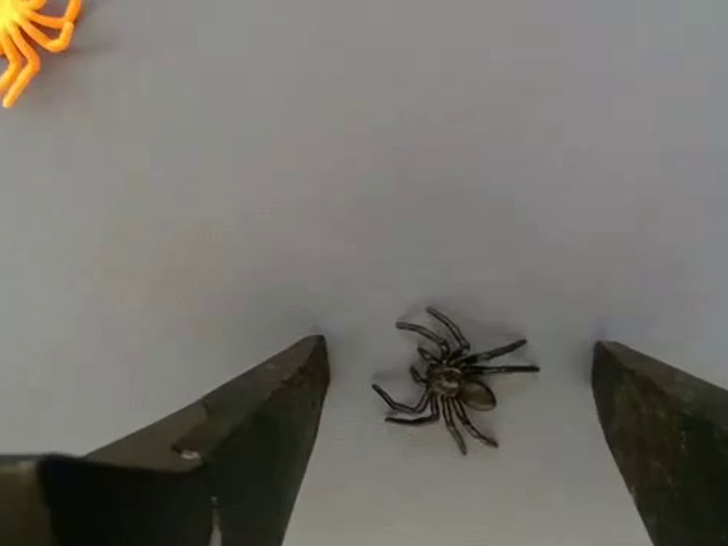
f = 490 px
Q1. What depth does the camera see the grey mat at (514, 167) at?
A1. Approximately 10.3 cm.

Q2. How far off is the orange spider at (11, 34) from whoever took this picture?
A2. Approximately 10.6 cm.

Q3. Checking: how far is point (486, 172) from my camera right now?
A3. Approximately 10.4 cm.

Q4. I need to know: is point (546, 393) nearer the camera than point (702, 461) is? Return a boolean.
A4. False

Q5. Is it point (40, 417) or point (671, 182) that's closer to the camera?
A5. Point (671, 182).

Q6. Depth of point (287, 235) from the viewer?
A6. Approximately 11.1 cm.

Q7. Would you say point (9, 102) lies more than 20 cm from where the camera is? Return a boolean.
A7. False

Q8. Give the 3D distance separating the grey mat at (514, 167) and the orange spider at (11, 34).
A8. Approximately 10.9 cm.

